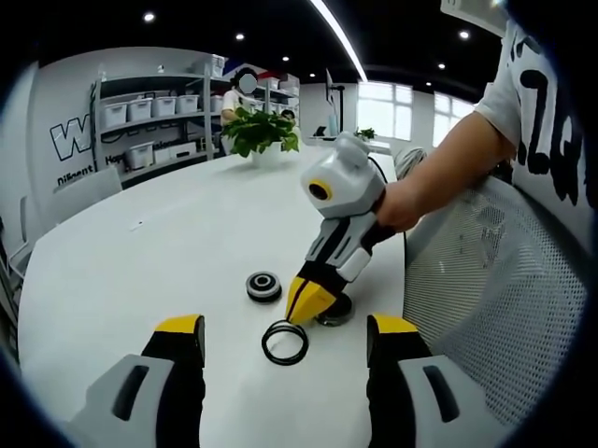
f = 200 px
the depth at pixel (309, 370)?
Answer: 15.0 cm
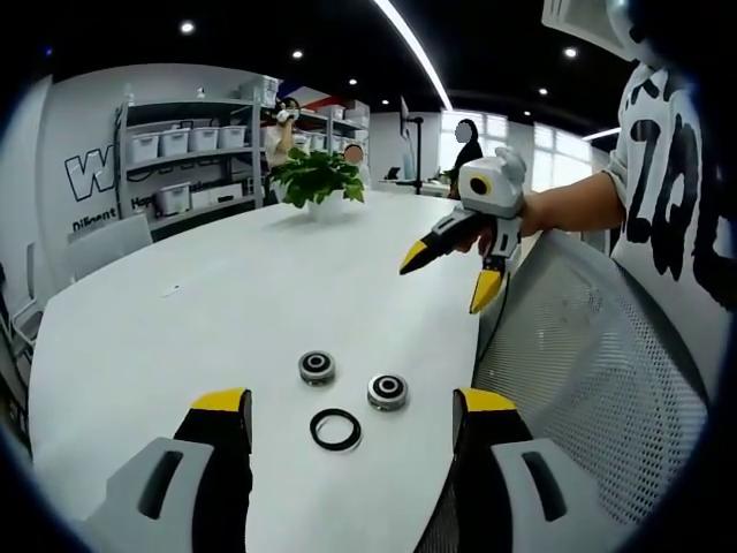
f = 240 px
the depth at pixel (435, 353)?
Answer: 30.2 cm
